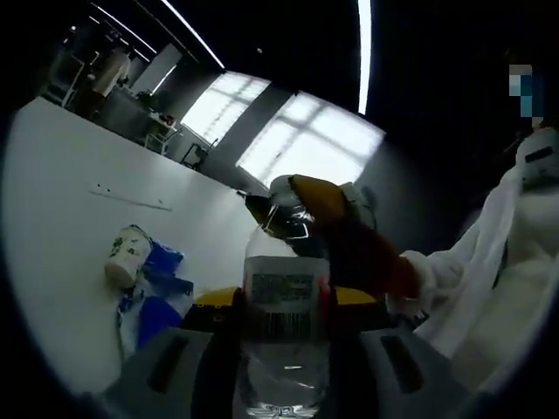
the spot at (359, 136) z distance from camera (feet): 8
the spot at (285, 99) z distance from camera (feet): 10
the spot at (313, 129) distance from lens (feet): 9
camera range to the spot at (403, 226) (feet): 7
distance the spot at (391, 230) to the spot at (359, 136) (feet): 5
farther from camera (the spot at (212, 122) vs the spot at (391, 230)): spot at (212, 122)
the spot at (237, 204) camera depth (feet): 4
